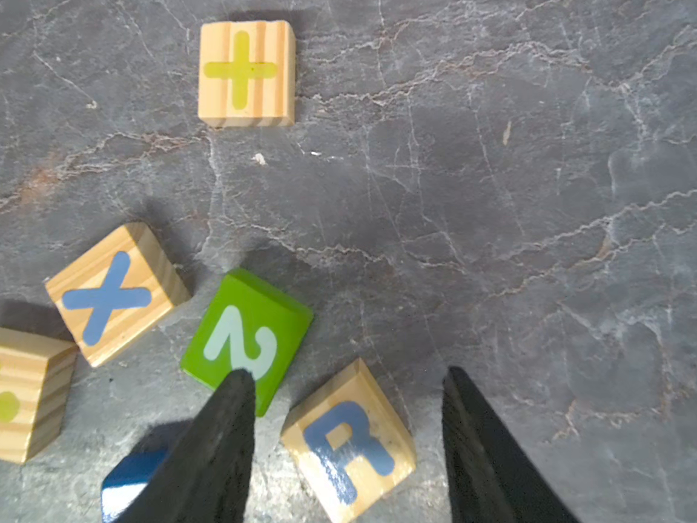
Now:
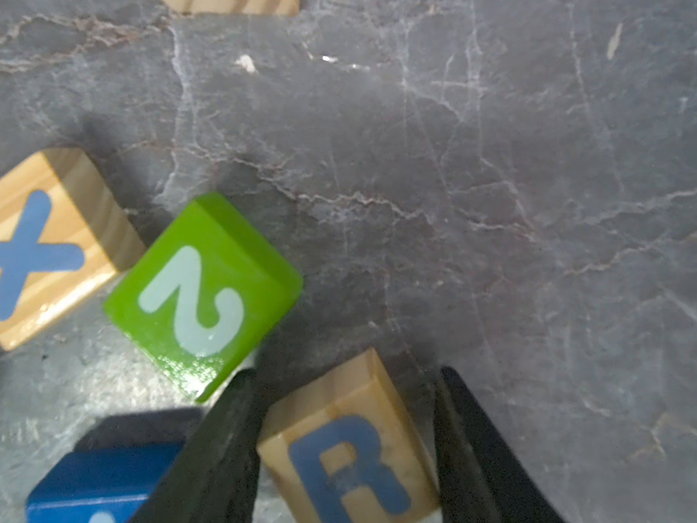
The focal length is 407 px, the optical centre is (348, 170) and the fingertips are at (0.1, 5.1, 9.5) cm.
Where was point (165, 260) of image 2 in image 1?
[216, 319]
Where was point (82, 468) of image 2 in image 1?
[135, 468]
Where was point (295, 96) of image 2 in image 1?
[293, 179]
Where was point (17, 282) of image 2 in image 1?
[104, 317]
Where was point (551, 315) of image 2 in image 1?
[483, 328]
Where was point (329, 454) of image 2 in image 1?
[332, 434]
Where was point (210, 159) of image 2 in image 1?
[234, 226]
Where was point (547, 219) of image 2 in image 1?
[472, 257]
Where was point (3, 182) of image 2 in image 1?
[97, 247]
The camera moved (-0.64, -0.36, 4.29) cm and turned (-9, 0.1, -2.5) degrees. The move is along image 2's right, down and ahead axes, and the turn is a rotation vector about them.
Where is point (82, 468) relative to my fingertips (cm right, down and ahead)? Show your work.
Match in image 1: (135, 468)
Lens distortion: small
Without the rotation = (135, 468) rotated by (9, -0.1, 2.5) degrees = (143, 371)
Disparity in y = 371 − 468 = -97 px
Pixels from centre = 371 − 170 = 201 px
Depth = (focal length × move down − pixels from centre × move ahead) / disparity = (407 × (-0.36) − 201 × 4.29) / (-97) = (-146.52 − 862.29) / (-97) = -1008.81 / (-97) = 10.4 cm
Right of the camera ≈ -6.8 cm
Down from the camera ≈ 7.1 cm
Offset = (right, down, depth) − fingertips = (-6.8, 7.1, 10.4) − (0.1, 5.1, 9.5) = (-6.9, 2.0, 0.9) cm
If I closed now, would that point be between the fingertips? no
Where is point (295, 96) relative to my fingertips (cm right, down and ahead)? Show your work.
Match in image 1: (293, 179)
Lens distortion: small, but non-square pixels can throw off triangulation
Estimated depth ≈ 9.7 cm
Right of the camera = (x − centre x) × depth / focal length = (295 − 348) × 9.7 / 407 = -1.3 cm
Down from the camera = (y − centre y) × depth / focal length = (96 − 170) × 9.7 / 407 = -1.8 cm
Offset = (right, down, depth) − fingertips = (-1.3, -1.8, 9.7) − (0.1, 5.1, 9.5) = (-1.4, -6.9, 0.2) cm
If I closed now, would that point be between the fingertips? no
